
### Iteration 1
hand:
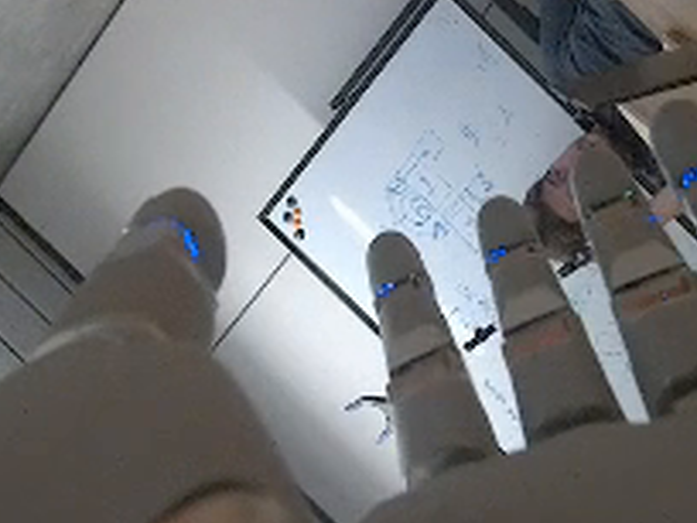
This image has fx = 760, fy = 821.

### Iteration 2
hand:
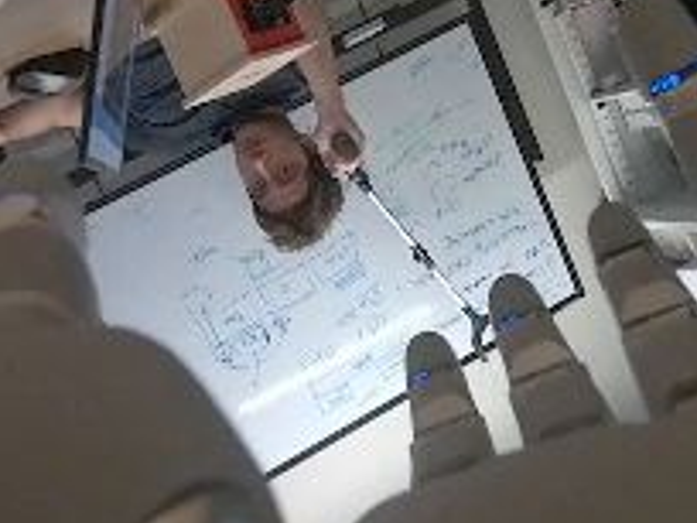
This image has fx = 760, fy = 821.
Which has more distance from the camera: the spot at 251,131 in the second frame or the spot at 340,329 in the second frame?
Farther: the spot at 340,329 in the second frame
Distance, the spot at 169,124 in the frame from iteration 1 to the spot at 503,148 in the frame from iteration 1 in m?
Somewhere around 1.1 m.
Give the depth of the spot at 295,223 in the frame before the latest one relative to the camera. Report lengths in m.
2.2 m or so.
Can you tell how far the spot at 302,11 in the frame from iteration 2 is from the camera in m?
I'd say 1.2 m.
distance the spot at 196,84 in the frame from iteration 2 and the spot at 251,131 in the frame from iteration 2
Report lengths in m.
That's roughly 0.6 m.
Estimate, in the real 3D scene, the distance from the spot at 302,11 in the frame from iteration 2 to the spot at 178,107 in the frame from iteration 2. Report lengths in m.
My estimate is 0.4 m.
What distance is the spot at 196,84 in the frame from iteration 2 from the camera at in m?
Somewhere near 1.0 m.
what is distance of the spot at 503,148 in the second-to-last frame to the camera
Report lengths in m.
Its depth is about 2.0 m.
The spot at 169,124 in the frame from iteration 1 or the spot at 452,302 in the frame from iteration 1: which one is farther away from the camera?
The spot at 169,124 in the frame from iteration 1 lies farther out.
